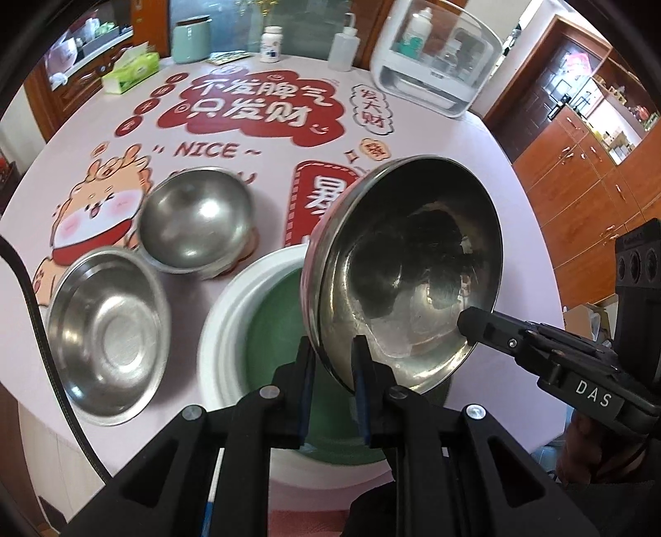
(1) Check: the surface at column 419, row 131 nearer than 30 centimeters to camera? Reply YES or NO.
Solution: NO.
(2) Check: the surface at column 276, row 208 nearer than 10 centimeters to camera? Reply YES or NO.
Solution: NO.
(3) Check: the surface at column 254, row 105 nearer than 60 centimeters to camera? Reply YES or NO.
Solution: YES.
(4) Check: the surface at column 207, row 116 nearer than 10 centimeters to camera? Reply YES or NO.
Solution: NO.
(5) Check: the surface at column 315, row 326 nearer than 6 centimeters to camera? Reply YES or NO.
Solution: NO.
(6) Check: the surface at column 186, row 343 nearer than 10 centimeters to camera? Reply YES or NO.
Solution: NO.
